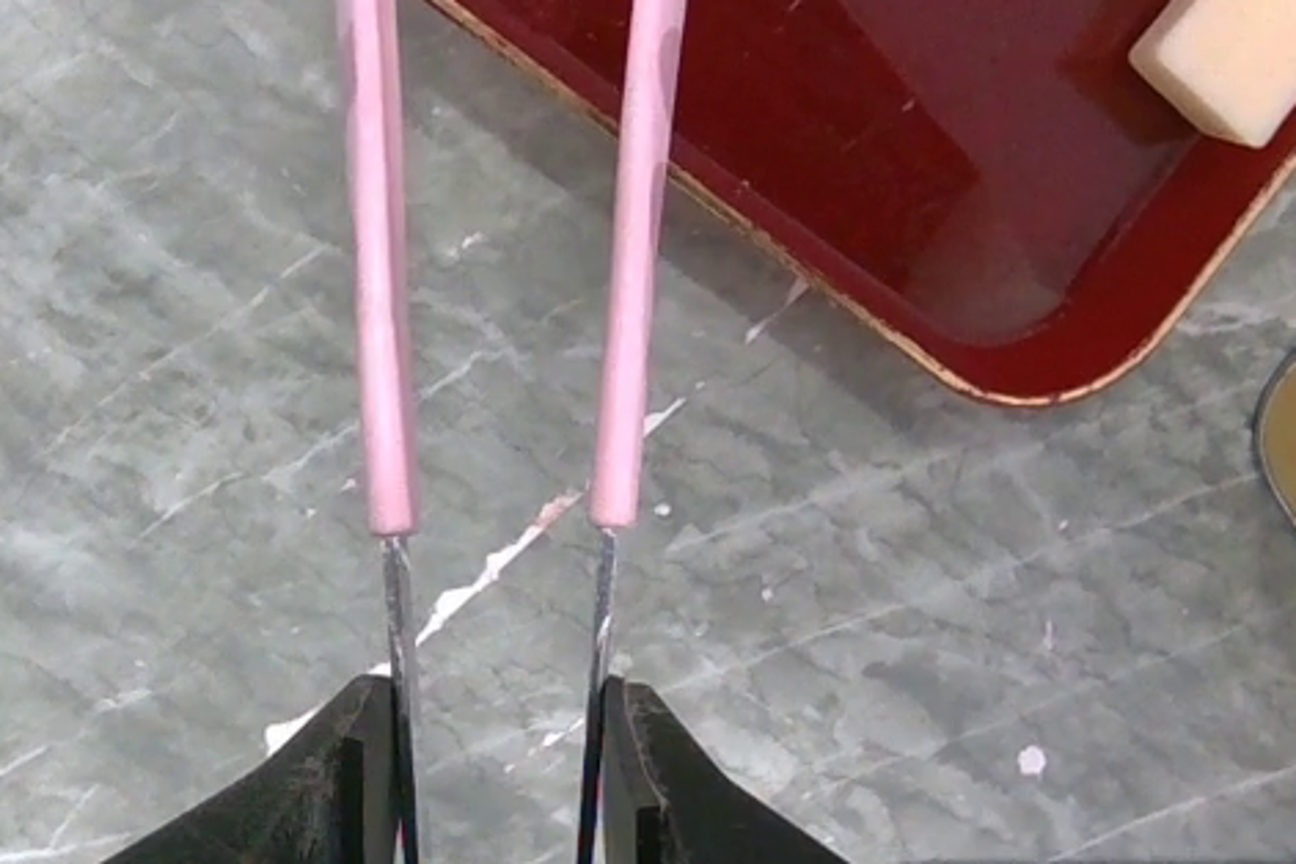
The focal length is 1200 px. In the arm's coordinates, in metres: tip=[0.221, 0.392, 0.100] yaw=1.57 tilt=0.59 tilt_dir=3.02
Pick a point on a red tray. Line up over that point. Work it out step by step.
Red tray: pixel (928, 136)
Where the gripper would land: (487, 524)
Error right in the image ≈ 0.082 m
Error up in the image ≈ 0.071 m
Image right, in the arm's axes = (cos(yaw), sin(yaw)) = (cos(1.57), sin(1.57)) = (0.001, 1.000)
Image up, in the arm's axes = (-sin(yaw), cos(yaw)) = (-1.000, 0.001)
Move = error right * image right + error up * image up = 0.082 * (0.001, 1.000) + 0.071 * (-1.000, 0.001) = (-0.071, 0.082) m
Target = tip + move = (0.221, 0.392) + (-0.071, 0.082) = (0.150, 0.474) m
Distance to move = sqrt((-0.071)^2 + 0.082^2) = 0.108 m
Lined up before the move (within 0.02 m)? 0.108 >= 0.02, so no
